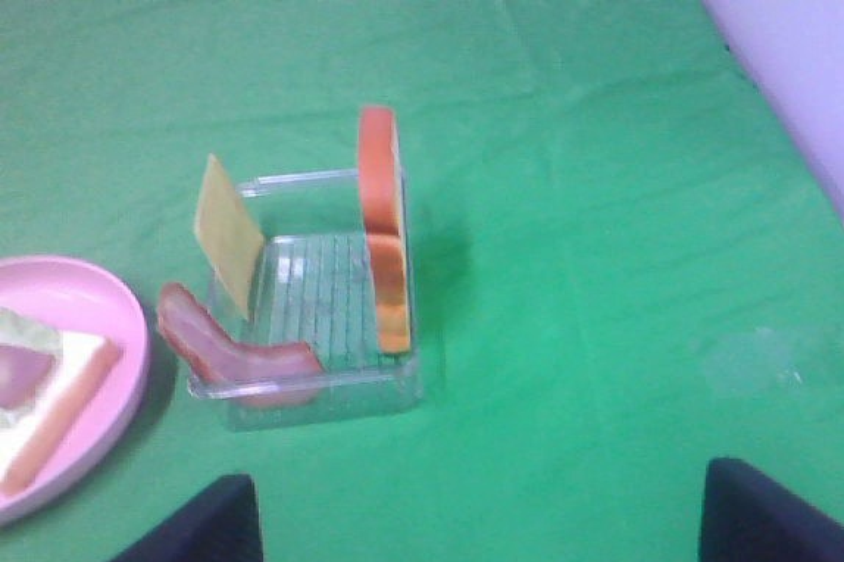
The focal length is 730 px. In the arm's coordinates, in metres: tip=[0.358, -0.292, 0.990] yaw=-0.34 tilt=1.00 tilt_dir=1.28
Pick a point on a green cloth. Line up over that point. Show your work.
Green cloth: pixel (649, 297)
Where the gripper would land: below the image
Offset right in the image ≈ 0.114 m
Offset up in the image ≈ 0.272 m
Image right, in the arm's axes = (cos(yaw), sin(yaw)) = (cos(-0.34), sin(-0.34)) = (0.943, -0.333)
Image up, in the arm's axes = (-sin(yaw), cos(yaw)) = (0.333, 0.943)
Move = offset right * image right + offset up * image up = 0.114 * (0.943, -0.333) + 0.272 * (0.333, 0.943) = (0.198, 0.219) m
New position = tip + move = (0.358, -0.292) + (0.198, 0.219) = (0.556, -0.073) m
Length of the move = sqrt(0.198^2 + 0.219^2) = 0.295 m
Already lined up (within 0.02 m)? 0.295 >= 0.02, so no
